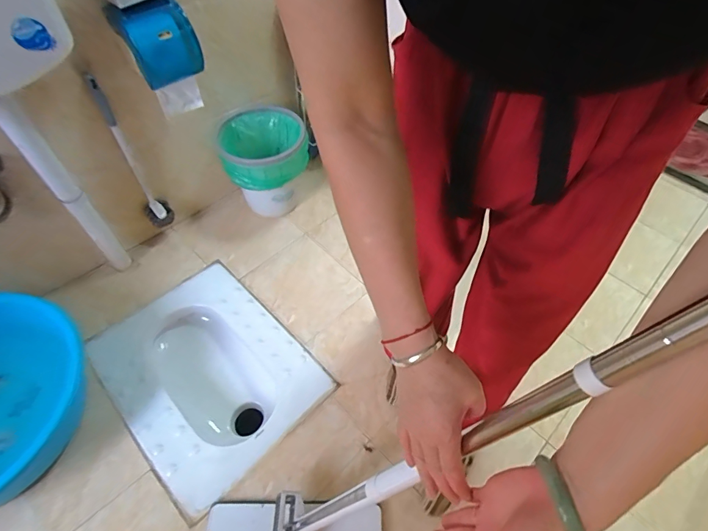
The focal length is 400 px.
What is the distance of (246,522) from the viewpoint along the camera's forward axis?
2.722 ft

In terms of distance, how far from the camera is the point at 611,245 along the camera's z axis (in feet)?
1.566

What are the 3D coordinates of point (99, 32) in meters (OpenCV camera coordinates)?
(-0.527, -0.483, 0.855)

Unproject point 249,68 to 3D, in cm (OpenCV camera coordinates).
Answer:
(-30.1, -57.2, 118.0)

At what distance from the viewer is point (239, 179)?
46.42 inches

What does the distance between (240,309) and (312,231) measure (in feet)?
1.076

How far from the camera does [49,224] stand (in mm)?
1086

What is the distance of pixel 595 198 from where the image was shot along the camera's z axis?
44.9 centimetres

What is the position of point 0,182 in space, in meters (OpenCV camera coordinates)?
(-0.759, -0.179, 0.894)

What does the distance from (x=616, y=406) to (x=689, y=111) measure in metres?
0.313

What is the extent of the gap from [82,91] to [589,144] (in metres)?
1.023

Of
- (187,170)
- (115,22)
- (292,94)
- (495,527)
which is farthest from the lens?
(292,94)

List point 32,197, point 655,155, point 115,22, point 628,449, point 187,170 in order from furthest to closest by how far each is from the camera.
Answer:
point 187,170 > point 32,197 > point 115,22 > point 655,155 > point 628,449

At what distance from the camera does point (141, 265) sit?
1.227 meters

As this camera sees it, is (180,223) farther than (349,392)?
Yes

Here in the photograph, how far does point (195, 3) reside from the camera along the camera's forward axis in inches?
37.22

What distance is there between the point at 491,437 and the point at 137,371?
0.972 m

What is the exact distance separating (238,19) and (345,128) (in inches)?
38.85

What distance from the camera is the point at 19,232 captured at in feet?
3.408

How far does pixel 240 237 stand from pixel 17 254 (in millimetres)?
553

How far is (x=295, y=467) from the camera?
35.88 inches

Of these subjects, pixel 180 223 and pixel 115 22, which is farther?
pixel 180 223
